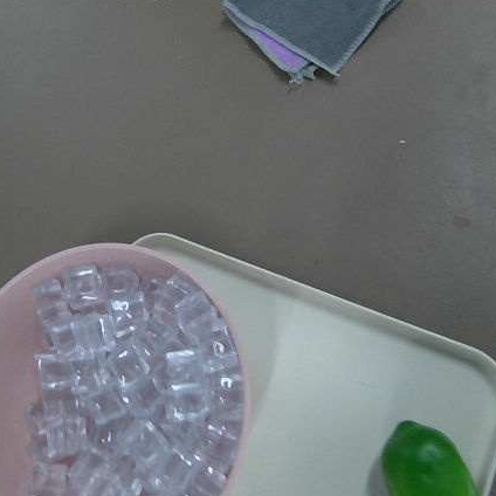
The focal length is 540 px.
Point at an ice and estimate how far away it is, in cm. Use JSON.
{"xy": [82, 282], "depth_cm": 36.7}
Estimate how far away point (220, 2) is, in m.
0.525
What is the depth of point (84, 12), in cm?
55.7
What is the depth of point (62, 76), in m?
0.536
